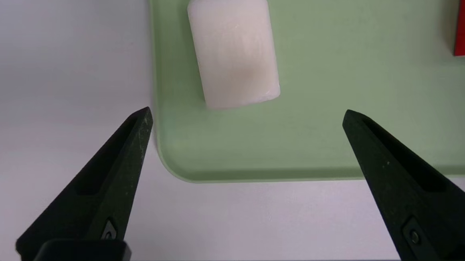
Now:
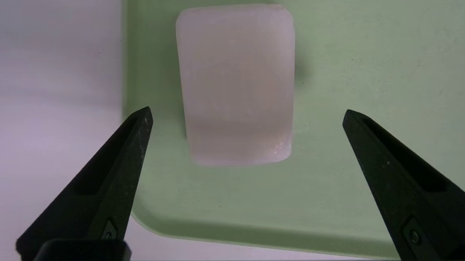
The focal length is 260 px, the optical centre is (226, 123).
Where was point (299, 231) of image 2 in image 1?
[299, 166]
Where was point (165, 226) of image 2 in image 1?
[193, 174]
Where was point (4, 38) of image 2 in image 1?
[63, 42]
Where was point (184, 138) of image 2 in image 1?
[200, 99]
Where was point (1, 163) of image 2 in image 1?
[60, 141]
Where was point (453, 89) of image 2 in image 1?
[388, 35]
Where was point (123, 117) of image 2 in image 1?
[152, 89]
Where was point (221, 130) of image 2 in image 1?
[227, 78]
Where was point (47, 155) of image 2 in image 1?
[96, 129]
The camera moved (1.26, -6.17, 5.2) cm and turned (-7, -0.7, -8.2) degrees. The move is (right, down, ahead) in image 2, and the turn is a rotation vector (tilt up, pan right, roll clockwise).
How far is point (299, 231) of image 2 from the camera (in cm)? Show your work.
In image 1: (299, 166)
Lens distortion: small
Without the rotation = (299, 166) rotated by (7, 0.7, 8.2) degrees = (297, 144)
Disparity in y = 144 - 231 = -87 px
Pixels from centre = 144 - 123 = 21 px
Depth = (focal length · move down - pixels from centre · move ahead) / disparity = (260 · (-6.17) - 21 · 5.2) / (-87) = (-1604.2 - 109.2) / (-87) = -1713.4 / (-87) = 19.7 cm
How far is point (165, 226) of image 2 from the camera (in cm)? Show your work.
In image 1: (193, 174)
Lens distortion: small
Without the rotation = (193, 174) rotated by (7, 0.7, 8.2) degrees = (192, 137)
Disparity in y = 137 - 226 = -89 px
Pixels from centre = 137 - 123 = 14 px
Depth = (focal length · move down - pixels from centre · move ahead) / disparity = (260 · (-6.17) - 14 · 5.2) / (-89) = (-1604.2 - 72.8) / (-89) = -1677 / (-89) = 18.8 cm
